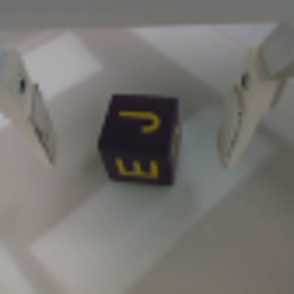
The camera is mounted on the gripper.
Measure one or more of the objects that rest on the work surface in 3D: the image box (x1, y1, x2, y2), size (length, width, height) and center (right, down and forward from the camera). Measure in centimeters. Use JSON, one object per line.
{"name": "dark purple letter cube", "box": [98, 94, 178, 186], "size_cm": [3.7, 3.3, 3.5], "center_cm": [-0.2, -0.2, 19.0]}

